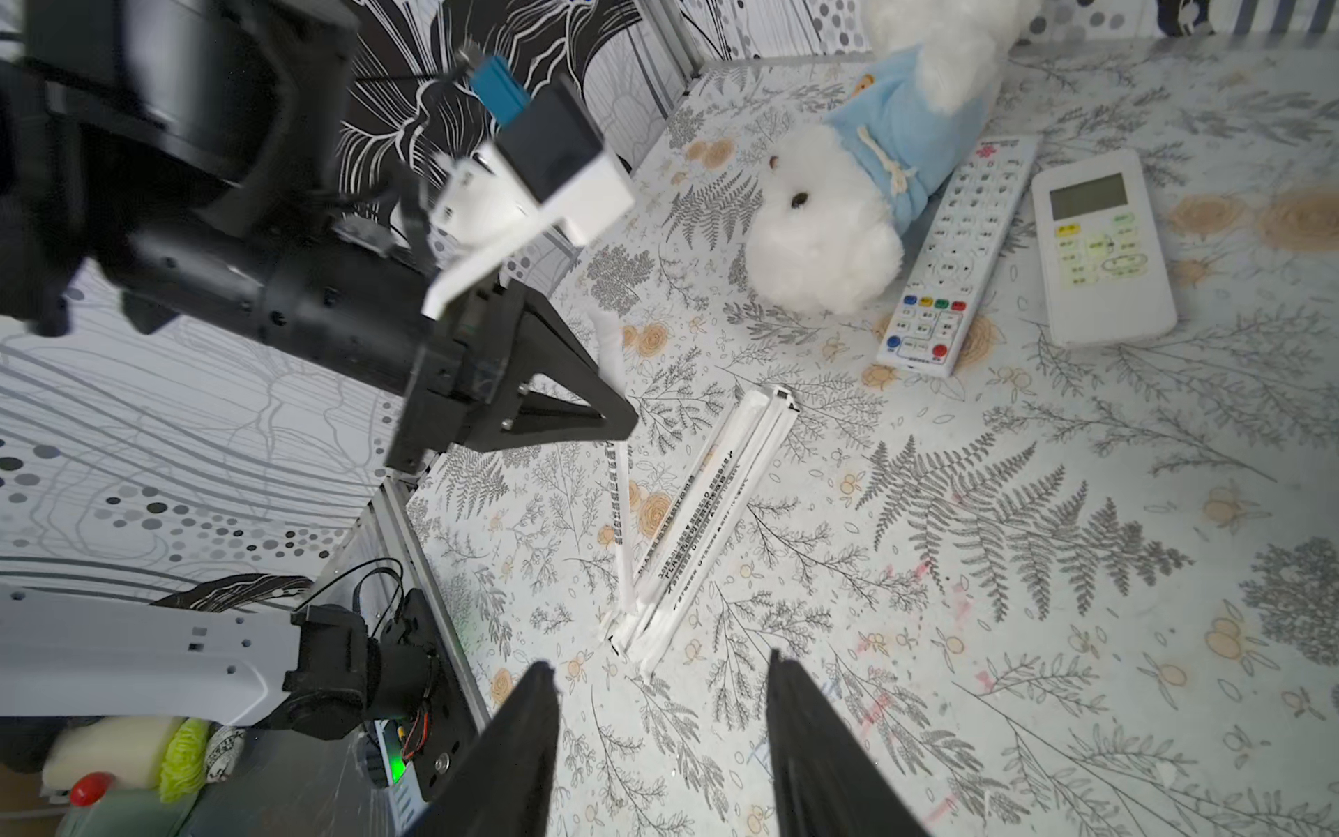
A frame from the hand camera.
The object referred to as the long white remote @ 987,184 is roughly 17.9 cm long.
The scene depth at the long white remote @ 987,184 is 33.8 cm.
The distance between the lens and the white plush toy is 32.1 cm.
